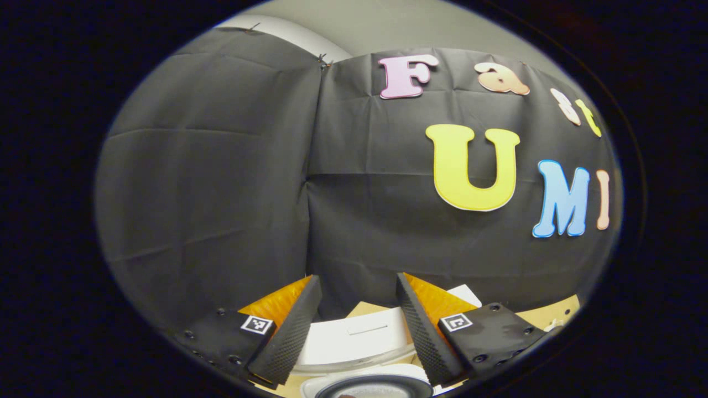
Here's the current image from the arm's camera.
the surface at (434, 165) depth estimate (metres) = 0.548
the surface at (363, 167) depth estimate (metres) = 0.689
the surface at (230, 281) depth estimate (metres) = 0.479
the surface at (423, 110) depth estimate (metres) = 0.562
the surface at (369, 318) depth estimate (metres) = 0.109
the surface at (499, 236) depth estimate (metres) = 0.434
